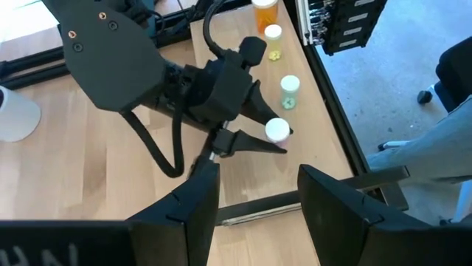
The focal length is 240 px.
If the small white bottle @ (x=290, y=81) were moved to the opposite side of the gripper, would it then be to the left of the gripper from the camera's view?
yes

Would you agree or disagree with calling it a mistake to say the small white bottle @ (x=290, y=81) is right of the gripper from the camera's view?
disagree

If the gripper ignored the item closer to the image's bottom edge, which of the white cap @ (x=277, y=128) or the small orange bottle @ (x=269, y=11) would it pick?
the small orange bottle

With a dark bar growing down from the image's top, would the small white bottle @ (x=290, y=81) stay uncovered longer than the small orange bottle @ (x=269, y=11)?
yes

